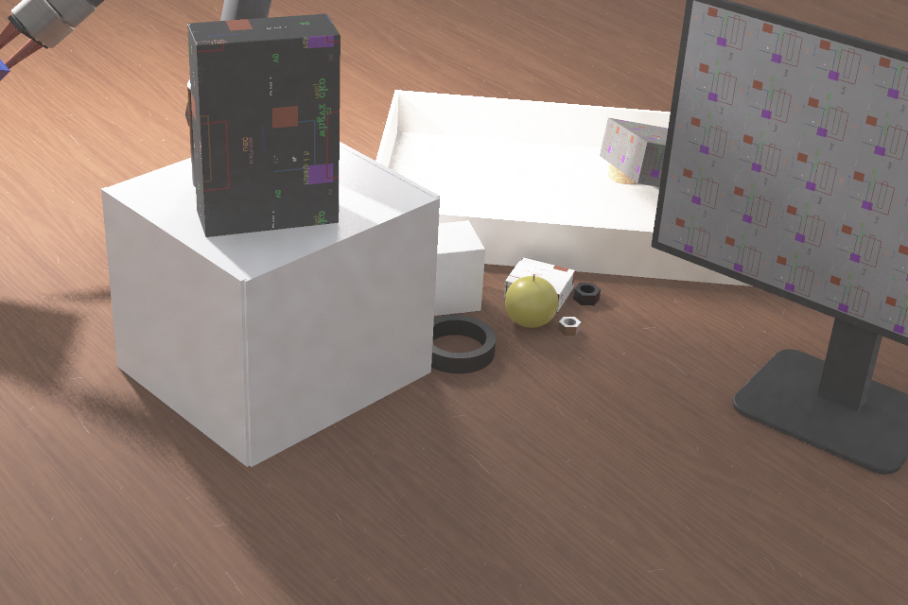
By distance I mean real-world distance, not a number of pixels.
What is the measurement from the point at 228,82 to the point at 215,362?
12.79 inches

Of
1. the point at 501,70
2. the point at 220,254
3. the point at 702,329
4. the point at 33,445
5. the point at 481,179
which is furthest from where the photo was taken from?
the point at 501,70

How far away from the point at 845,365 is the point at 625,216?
1.711 feet

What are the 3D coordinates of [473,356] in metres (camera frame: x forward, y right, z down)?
(1.860, 0.025, 0.069)

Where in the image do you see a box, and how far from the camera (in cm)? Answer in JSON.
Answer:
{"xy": [265, 122], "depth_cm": 157.3}

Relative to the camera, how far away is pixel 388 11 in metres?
2.88

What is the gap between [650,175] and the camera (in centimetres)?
210.0

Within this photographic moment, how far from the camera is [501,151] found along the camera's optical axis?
2392 millimetres

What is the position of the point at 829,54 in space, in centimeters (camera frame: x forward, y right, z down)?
(163.7, 41.9, -27.8)

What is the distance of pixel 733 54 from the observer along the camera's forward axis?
1709 millimetres

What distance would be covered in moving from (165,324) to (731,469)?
27.08 inches

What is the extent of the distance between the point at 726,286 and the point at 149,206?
0.84 metres

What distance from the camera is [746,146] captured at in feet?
5.74

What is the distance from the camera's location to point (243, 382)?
5.339 ft

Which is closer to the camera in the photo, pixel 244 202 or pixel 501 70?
pixel 244 202

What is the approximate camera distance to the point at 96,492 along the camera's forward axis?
1.64m

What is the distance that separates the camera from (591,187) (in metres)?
2.30

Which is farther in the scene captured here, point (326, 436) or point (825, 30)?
point (326, 436)
